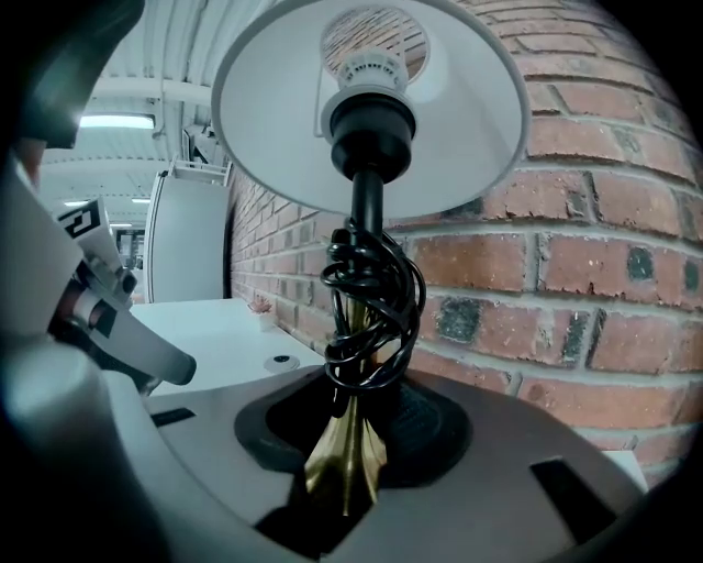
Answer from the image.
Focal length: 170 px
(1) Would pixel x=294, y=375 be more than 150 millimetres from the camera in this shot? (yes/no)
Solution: No.
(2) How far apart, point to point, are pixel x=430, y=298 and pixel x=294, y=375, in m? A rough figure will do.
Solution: approx 0.14 metres
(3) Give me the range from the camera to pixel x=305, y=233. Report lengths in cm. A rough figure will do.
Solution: That's 32 centimetres.
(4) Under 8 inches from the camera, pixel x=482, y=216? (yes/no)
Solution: Yes.
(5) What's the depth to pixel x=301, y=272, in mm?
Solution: 332 millimetres, roughly.
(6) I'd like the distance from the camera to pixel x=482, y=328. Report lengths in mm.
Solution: 123 millimetres, roughly.
